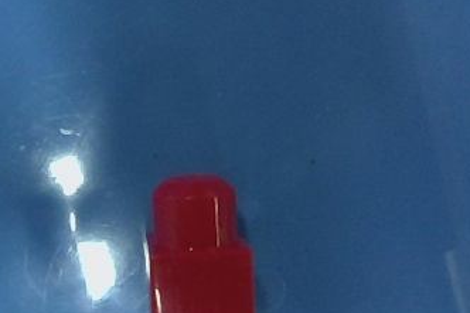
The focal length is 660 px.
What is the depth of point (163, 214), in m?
0.20
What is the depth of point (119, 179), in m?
0.22
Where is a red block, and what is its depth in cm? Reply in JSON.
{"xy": [203, 292], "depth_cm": 19.5}
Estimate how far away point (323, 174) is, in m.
0.22
